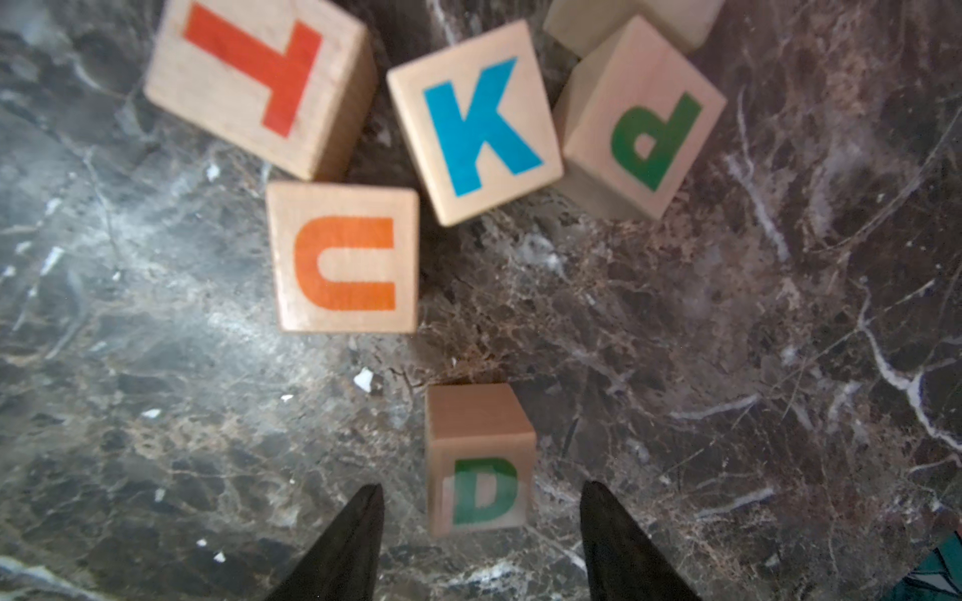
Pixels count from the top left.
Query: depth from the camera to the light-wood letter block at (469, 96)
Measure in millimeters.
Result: 67 millimeters
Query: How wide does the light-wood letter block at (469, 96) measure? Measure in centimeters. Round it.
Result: 3 centimeters
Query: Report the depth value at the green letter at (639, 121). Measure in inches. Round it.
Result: 3 inches
